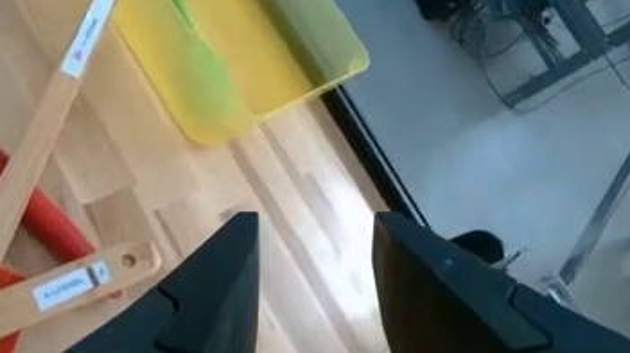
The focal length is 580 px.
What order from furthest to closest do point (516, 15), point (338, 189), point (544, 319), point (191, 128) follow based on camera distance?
point (516, 15)
point (338, 189)
point (191, 128)
point (544, 319)

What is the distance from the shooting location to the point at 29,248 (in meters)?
0.315

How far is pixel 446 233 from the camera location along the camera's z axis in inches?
88.77

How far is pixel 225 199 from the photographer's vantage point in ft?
1.411

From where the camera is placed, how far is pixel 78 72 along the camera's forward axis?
33.9cm

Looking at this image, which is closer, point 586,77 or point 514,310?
point 514,310

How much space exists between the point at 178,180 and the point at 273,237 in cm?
8.8

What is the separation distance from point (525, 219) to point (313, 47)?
2.380m

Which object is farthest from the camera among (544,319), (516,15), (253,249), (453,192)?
(516,15)

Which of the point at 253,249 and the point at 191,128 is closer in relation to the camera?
the point at 253,249

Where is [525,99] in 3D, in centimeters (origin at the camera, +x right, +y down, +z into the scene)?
(109.5, -41.1, 312.4)

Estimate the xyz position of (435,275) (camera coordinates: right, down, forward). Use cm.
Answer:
(1.6, 1.3, 8.0)

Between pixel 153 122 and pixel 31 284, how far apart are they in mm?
163

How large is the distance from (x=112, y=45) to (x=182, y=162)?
0.102m

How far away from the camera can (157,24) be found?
0.398 meters

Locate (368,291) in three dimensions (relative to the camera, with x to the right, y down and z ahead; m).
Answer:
(0.043, 0.094, 0.497)

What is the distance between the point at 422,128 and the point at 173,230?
7.094 feet

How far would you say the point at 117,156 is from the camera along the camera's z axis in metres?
0.381

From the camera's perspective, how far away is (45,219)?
315 millimetres

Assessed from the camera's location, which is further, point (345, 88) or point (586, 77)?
point (586, 77)

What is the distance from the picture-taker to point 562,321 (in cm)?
6.8

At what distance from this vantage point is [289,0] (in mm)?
542

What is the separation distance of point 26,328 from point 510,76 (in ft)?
10.338
